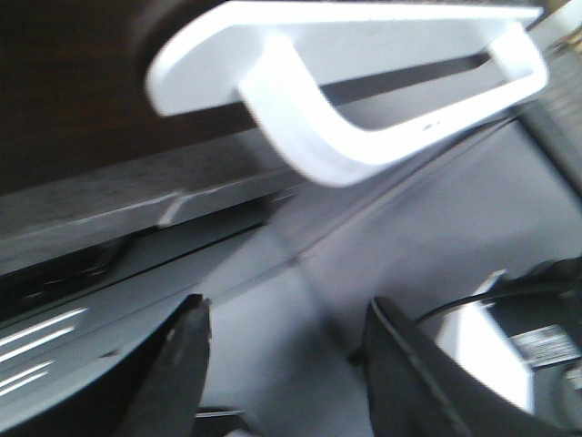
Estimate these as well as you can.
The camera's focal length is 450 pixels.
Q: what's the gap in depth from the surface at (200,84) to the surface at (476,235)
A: 72.0 centimeters
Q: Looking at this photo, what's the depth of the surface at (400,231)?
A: 90.7 centimeters
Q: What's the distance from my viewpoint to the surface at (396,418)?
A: 9.1 centimeters
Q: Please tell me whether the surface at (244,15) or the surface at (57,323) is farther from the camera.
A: the surface at (57,323)
